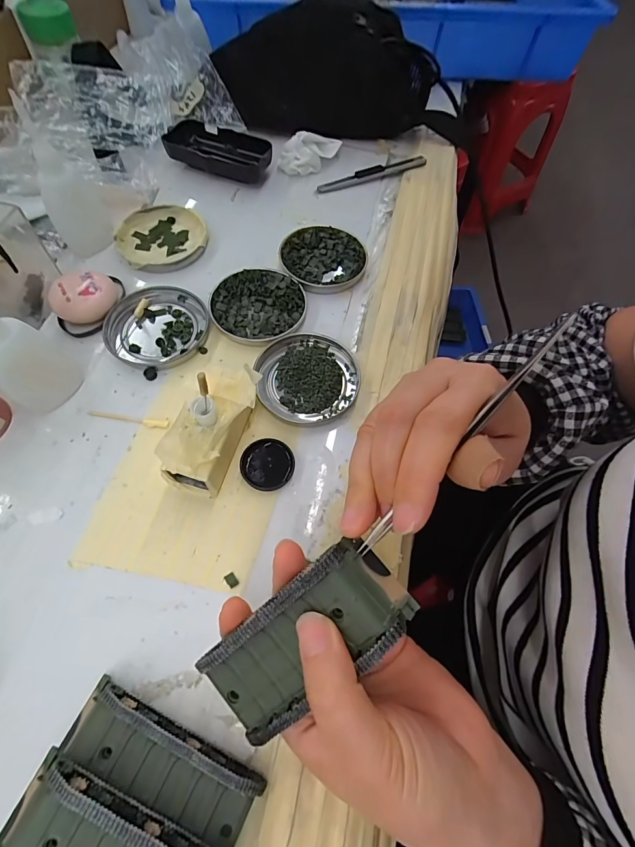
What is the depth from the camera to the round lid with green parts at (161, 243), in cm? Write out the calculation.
Edge pixels: (115, 238), (208, 238)
Physical size across the view ≈ 8.7 cm
Apparent size = 208 − 115 = 93 px
Focal length ≈ 380 px
Depth = focal length × physical size / apparent size = 380 × 8.7 / 93 = 35.5 cm
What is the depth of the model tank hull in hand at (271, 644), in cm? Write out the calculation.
Edge pixels: (230, 709), (390, 573)
Physical size across the view ≈ 9.0 cm
Apparent size = √((390 − 230)² + (709 − 573)²) = 210 px
Depth = focal length × physical size / apparent size = 380 × 9.0 / 210 = 16.3 cm
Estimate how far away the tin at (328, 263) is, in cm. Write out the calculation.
Edge pixels: (279, 258), (367, 258)
Physical size across the view ≈ 8.1 cm
Apparent size = 367 − 279 = 88 px
Depth = focal length × physical size / apparent size = 380 × 8.1 / 88 = 35.0 cm
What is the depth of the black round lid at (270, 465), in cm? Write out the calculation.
Edge pixels: (239, 465), (295, 465)
Physical size across the view ≈ 3.8 cm
Apparent size = 295 − 239 = 56 px
Depth = focal length × physical size / apparent size = 380 × 3.8 / 56 = 25.8 cm
